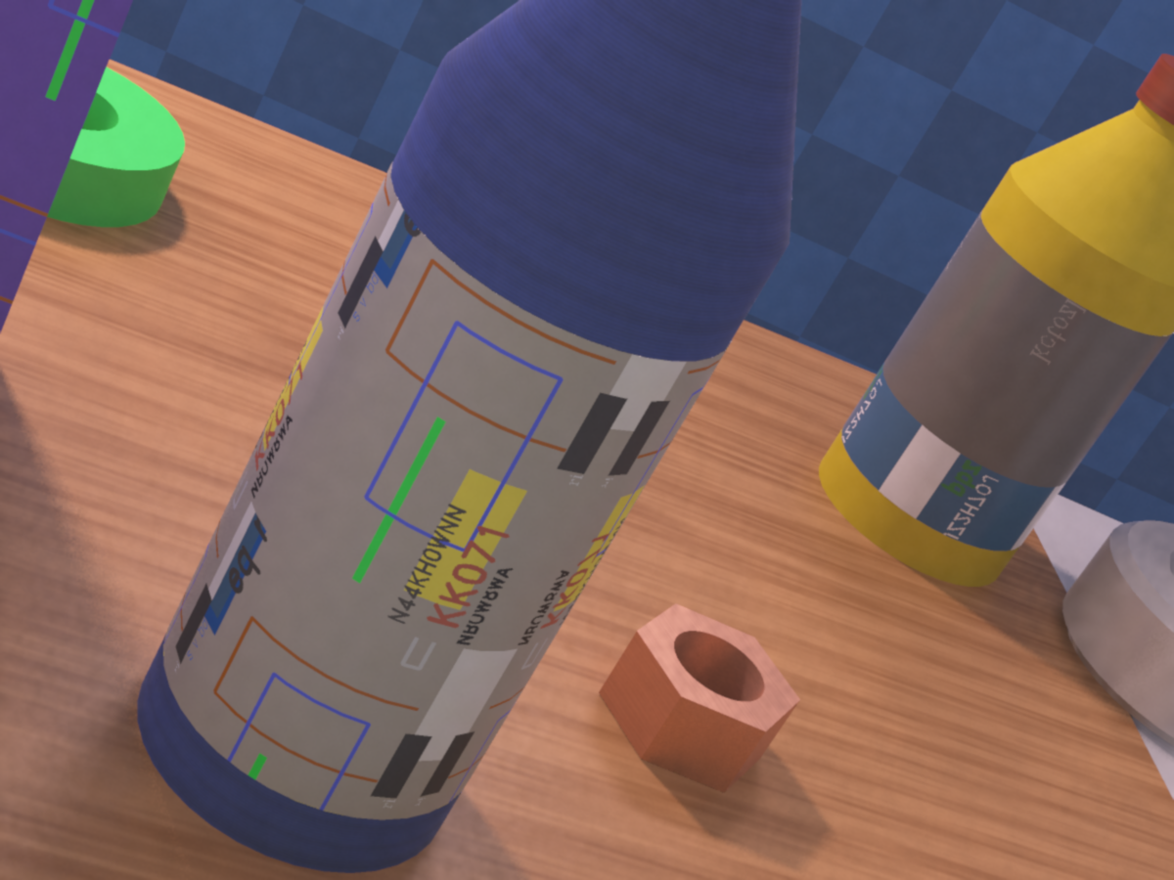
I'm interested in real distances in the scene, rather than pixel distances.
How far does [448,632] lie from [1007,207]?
11.65 inches

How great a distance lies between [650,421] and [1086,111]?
0.683 m

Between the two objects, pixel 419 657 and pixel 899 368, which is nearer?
pixel 419 657

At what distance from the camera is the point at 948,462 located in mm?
602

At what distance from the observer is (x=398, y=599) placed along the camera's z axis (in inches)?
13.74

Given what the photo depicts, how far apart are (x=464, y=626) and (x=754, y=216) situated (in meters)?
0.090

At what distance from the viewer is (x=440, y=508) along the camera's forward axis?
34.0cm

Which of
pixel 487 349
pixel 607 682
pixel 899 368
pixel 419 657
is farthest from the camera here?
pixel 899 368

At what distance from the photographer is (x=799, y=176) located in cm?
97.7

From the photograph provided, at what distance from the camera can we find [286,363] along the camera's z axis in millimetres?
537

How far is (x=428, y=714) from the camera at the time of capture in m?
0.364

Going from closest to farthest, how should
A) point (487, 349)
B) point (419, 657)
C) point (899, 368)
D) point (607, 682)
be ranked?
point (487, 349), point (419, 657), point (607, 682), point (899, 368)

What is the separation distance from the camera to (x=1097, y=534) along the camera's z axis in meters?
0.717

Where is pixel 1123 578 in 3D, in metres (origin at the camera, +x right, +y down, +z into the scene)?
(0.165, 0.043, 0.607)

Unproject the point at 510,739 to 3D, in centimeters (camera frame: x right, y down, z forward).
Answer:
(-1.7, 6.7, 44.5)

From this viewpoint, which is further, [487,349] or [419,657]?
[419,657]

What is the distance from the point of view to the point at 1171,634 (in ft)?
1.937

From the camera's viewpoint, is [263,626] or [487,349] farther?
[263,626]

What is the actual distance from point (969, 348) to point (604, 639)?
16.4 centimetres

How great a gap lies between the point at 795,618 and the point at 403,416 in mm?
243

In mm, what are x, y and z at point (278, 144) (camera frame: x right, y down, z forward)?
(-102, -98, 655)

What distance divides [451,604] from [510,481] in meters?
0.028

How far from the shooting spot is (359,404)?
13.39 inches
